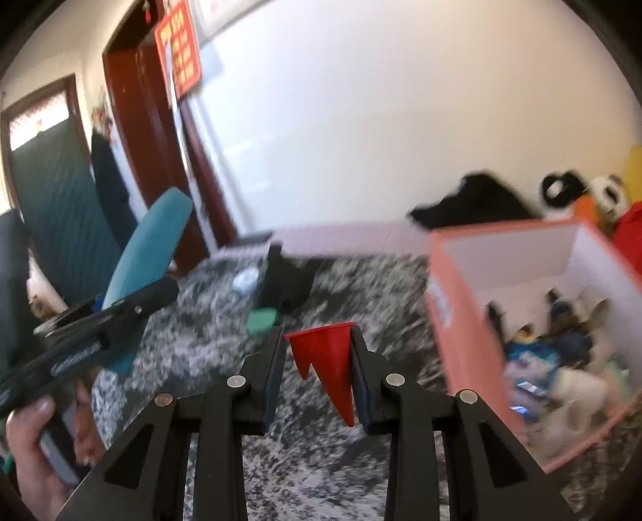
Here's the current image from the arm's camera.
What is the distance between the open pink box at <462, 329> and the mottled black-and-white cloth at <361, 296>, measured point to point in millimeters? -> 227 millimetres
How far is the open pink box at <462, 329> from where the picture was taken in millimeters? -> 224 millimetres
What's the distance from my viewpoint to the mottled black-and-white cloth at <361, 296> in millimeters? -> 439 millimetres
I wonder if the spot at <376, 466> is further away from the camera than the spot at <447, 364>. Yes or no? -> No
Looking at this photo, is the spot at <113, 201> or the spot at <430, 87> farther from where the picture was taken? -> The spot at <113, 201>
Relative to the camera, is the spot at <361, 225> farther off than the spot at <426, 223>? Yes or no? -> Yes
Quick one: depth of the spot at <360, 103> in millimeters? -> 559 millimetres
